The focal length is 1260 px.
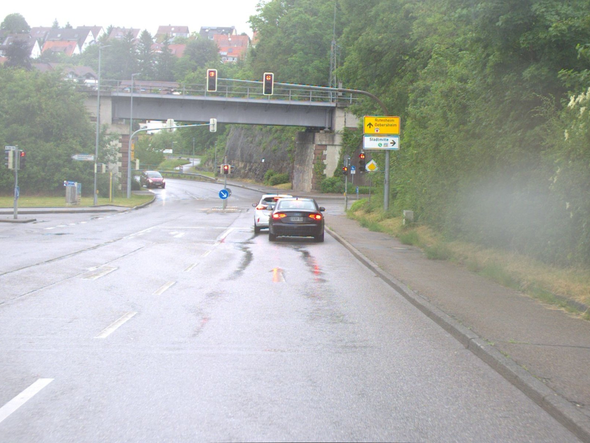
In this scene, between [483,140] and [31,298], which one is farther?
[483,140]

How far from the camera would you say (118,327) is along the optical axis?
47.6ft

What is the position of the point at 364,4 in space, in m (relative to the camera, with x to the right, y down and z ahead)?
(3.76, -11.66, 68.48)

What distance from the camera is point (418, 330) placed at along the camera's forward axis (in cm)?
1475

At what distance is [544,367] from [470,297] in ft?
28.0

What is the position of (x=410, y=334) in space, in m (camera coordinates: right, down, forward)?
(1.31, 1.26, 14.24)

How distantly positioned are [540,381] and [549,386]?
187 millimetres

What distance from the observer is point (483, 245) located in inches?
1281

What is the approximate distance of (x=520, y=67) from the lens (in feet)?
91.4

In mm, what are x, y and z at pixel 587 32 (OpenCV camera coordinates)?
(6125, -3927, 26344)

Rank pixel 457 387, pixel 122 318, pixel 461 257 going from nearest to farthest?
1. pixel 457 387
2. pixel 122 318
3. pixel 461 257

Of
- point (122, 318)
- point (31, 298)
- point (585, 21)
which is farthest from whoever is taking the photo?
point (585, 21)

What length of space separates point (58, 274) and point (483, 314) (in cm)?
992

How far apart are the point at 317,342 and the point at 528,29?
1595 centimetres

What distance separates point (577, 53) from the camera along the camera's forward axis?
87.7ft

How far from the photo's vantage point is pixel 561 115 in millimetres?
25076

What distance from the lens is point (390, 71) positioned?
67.3 m

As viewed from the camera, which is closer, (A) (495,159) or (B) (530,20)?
(B) (530,20)

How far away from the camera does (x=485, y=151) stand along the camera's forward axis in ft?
101

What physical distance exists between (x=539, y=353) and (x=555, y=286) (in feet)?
28.8

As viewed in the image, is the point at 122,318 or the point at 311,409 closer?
the point at 311,409

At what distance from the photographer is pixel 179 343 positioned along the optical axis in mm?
13011

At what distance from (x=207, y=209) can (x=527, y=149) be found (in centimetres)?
4942
